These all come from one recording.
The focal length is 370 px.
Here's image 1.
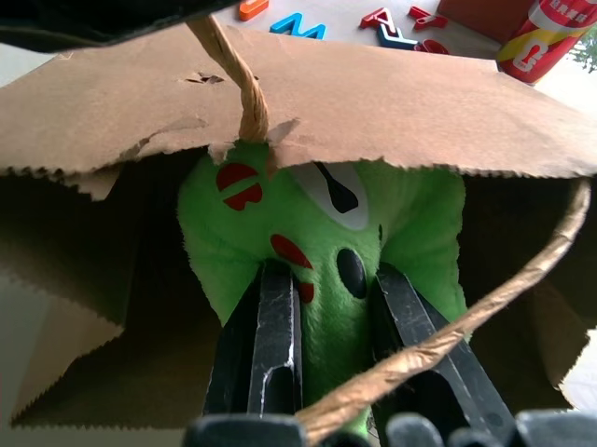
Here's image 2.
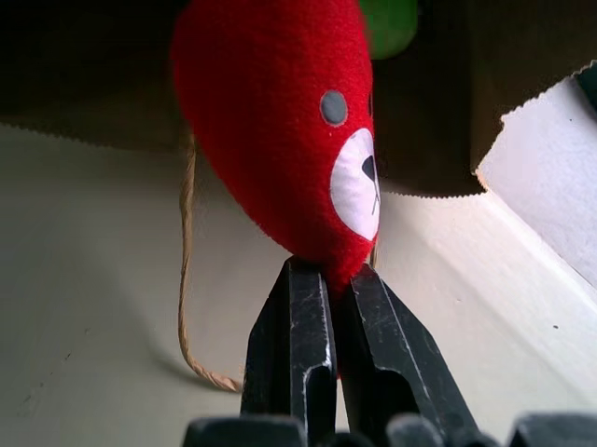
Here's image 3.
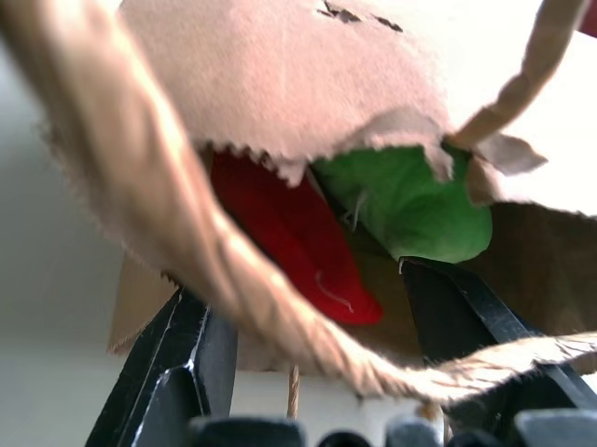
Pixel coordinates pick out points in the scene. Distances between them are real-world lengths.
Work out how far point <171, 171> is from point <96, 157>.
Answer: 0.011 m
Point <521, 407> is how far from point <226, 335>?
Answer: 0.055 m
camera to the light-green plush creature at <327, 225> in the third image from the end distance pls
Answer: 0.082 m
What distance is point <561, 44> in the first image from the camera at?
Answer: 0.318 m
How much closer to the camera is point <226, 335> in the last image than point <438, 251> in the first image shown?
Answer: 0.020 m
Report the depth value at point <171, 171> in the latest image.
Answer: 0.061 m
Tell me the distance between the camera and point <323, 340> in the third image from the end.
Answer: 0.075 m
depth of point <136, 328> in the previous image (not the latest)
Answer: 0.144 m
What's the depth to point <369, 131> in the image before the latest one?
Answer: 0.081 m
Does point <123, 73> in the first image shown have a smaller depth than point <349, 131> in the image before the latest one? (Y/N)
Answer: N
